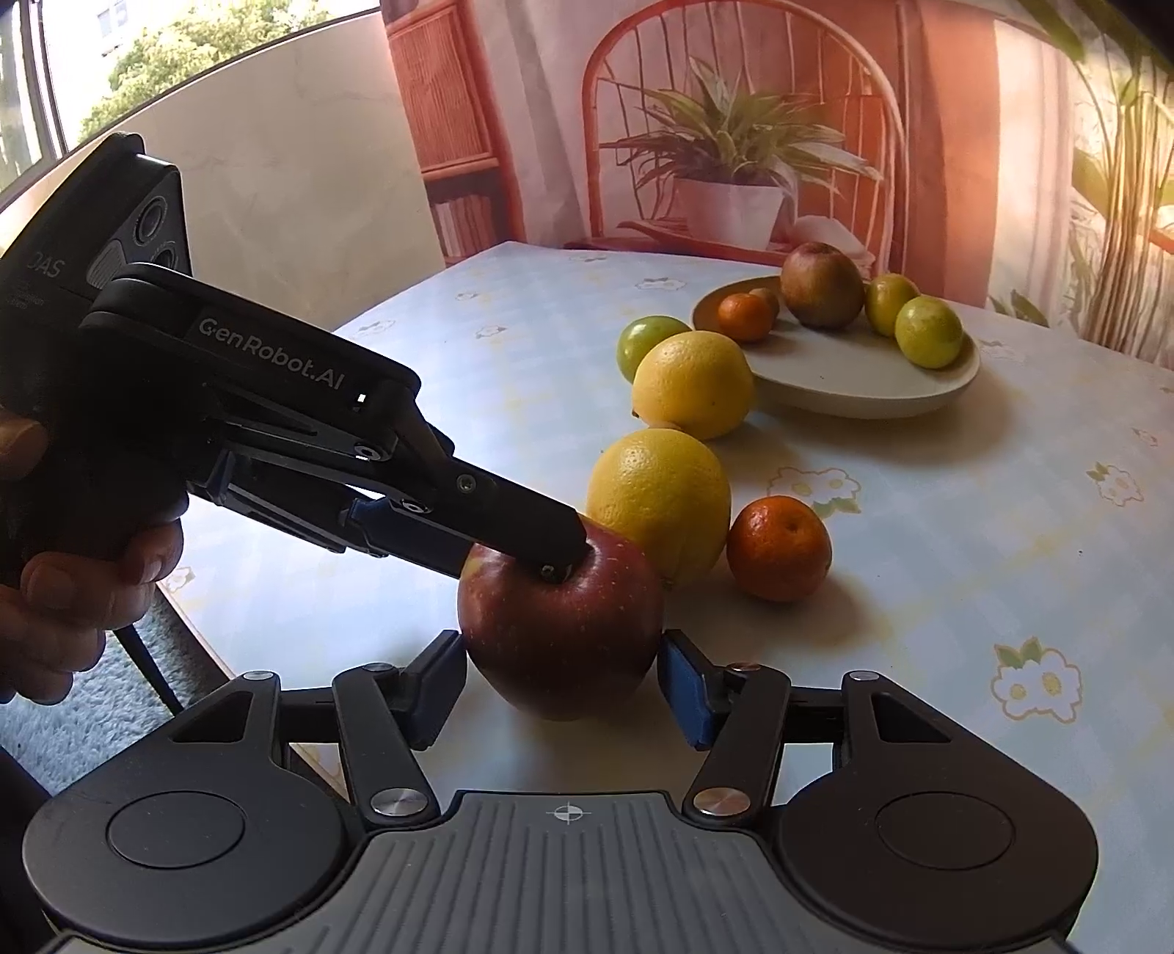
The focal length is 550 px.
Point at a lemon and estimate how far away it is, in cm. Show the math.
Location: (658, 488)
Endpoints: (607, 448), (724, 546)
Apparent span = √((724 − 607)² + (546 − 448)²) = 153 px
True span ≈ 5.5 cm
Distance = focal length × true span ÷ apparent span = 550 × 5.5 ÷ 153 = 19.8 cm
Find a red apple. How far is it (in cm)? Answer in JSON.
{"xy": [564, 650], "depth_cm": 11.8}
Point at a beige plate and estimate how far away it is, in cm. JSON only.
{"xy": [853, 372], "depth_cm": 30.0}
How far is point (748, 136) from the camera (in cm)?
49.0
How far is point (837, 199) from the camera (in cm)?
48.5
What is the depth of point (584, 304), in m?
0.447
